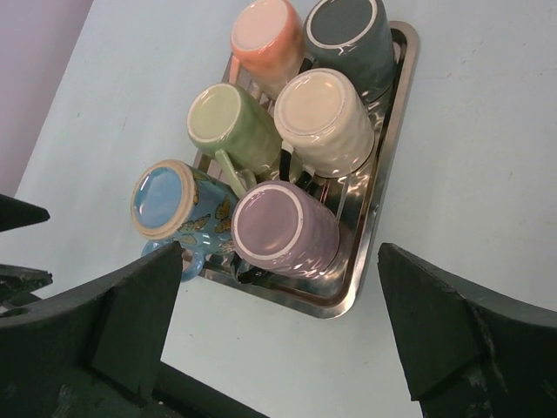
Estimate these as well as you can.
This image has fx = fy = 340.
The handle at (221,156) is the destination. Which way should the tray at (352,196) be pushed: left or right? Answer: left
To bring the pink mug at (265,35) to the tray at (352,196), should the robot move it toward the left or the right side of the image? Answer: right
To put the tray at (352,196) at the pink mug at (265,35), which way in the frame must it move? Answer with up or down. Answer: up
